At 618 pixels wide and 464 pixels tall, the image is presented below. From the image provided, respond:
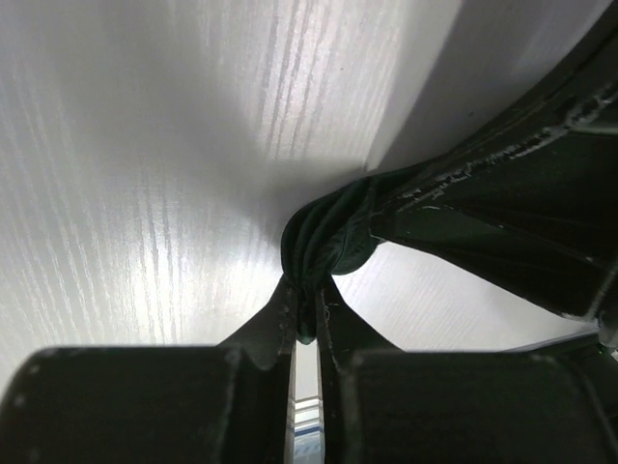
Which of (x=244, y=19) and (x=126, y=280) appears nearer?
(x=244, y=19)

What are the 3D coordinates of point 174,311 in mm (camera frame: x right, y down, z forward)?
(-59, 36, 164)

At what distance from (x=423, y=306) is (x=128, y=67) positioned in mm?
212

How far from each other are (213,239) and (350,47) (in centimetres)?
8.1

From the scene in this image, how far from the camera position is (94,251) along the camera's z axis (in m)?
0.13

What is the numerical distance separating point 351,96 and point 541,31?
0.07 meters

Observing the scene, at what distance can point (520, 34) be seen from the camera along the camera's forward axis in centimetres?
12.9

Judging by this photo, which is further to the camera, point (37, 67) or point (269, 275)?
point (269, 275)

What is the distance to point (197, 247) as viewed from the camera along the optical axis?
144mm

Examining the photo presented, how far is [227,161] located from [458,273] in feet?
0.54

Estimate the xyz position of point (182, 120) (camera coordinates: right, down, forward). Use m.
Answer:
(-0.037, -0.031, 0.108)

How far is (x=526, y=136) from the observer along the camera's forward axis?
10.6cm

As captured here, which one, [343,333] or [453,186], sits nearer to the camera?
[343,333]

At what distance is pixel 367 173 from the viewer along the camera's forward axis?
14.8cm

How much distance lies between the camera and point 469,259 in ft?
0.45

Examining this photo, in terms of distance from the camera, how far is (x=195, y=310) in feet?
0.55

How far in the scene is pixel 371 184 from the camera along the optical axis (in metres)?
0.14
